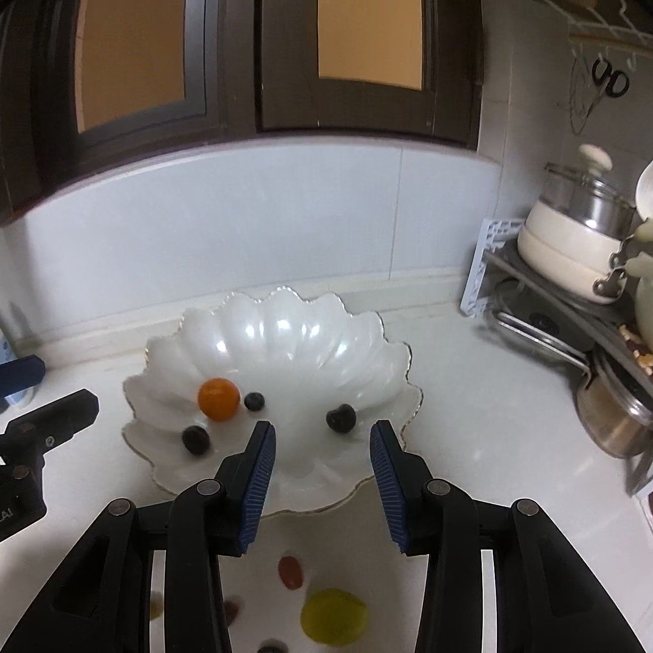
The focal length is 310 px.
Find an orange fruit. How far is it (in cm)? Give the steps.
Location: (218, 395)
Endpoints: (218, 377), (218, 421)
Size in the image = 421 − 377 = 44 px
Real size ≈ 4.4 cm
Depth = focal length × real size ÷ size in the image = 310 × 4.4 ÷ 44 = 31.0 cm
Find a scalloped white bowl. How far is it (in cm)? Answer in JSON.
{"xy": [313, 356], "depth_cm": 37.2}
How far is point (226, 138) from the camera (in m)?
0.327
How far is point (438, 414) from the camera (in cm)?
32.6
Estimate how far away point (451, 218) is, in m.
0.413
